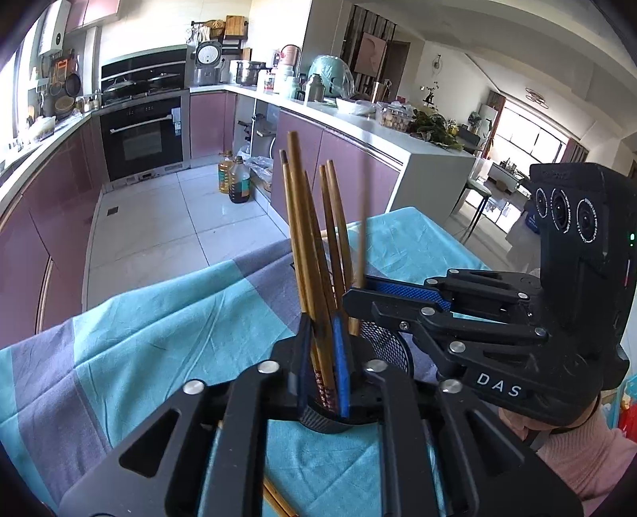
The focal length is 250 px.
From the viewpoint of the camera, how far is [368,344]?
0.10 meters

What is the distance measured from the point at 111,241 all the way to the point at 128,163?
32.82 inches

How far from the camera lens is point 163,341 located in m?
0.21

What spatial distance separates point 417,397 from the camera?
0.07m

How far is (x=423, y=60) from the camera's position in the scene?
2.90 m

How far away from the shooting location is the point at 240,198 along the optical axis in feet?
5.48

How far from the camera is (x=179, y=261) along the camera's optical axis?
3.925 feet

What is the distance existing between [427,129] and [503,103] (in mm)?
5407

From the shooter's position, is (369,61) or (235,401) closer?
(235,401)

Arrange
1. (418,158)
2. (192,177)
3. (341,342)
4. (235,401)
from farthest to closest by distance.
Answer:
(192,177), (418,158), (341,342), (235,401)

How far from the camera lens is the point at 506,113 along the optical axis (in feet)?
11.53

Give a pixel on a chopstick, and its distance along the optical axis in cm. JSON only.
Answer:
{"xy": [307, 247], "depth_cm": 13.8}

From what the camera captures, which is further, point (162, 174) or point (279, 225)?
point (162, 174)

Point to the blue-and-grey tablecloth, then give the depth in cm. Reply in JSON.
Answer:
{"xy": [167, 330], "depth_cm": 22.1}

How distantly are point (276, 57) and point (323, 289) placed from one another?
1.87 m

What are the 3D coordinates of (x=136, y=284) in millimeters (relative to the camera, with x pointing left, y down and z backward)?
(968, 141, -1023)

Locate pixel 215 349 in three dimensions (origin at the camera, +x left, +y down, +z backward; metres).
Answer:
(0.111, 0.096, -0.228)

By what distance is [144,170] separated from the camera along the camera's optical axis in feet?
5.42

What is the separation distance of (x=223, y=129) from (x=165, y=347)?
87.65 inches

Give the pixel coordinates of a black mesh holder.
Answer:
[384,344]
